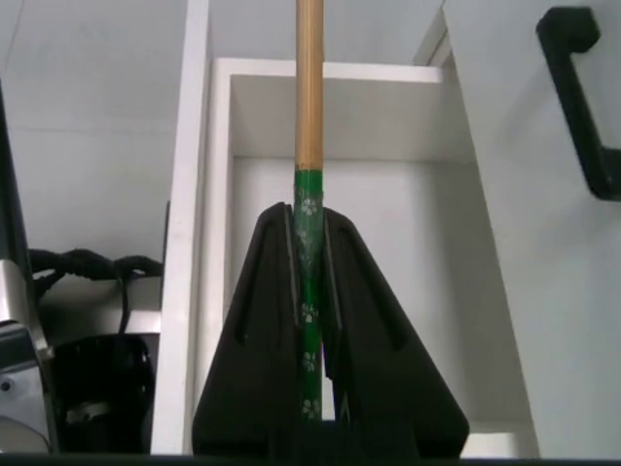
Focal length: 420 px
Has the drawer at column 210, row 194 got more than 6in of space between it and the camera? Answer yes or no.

Yes

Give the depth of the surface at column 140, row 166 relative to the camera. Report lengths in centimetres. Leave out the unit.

80.0

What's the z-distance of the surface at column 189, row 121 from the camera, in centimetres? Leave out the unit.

31.2

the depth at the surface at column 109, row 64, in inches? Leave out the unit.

34.9

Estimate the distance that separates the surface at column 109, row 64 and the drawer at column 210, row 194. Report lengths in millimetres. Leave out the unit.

749

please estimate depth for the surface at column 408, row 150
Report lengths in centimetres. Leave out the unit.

48.4

